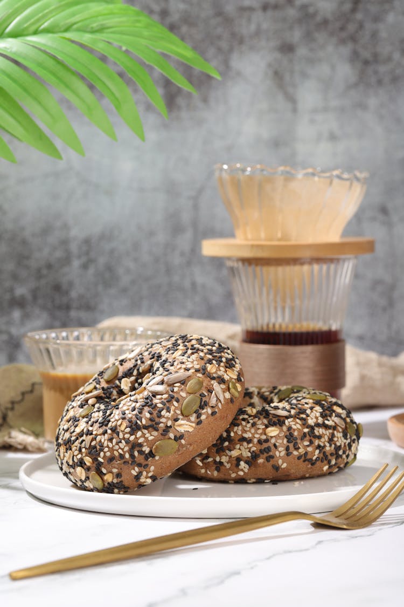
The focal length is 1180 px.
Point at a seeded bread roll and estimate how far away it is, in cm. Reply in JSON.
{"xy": [147, 413], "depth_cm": 60.2}
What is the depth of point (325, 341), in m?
0.808
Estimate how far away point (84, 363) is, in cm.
73.4
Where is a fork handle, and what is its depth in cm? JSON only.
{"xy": [157, 545], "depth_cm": 52.9}
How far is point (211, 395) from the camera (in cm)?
61.1
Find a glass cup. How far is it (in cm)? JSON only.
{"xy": [77, 360], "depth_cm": 73.5}
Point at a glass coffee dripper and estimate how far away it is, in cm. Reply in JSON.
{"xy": [290, 267], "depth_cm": 80.5}
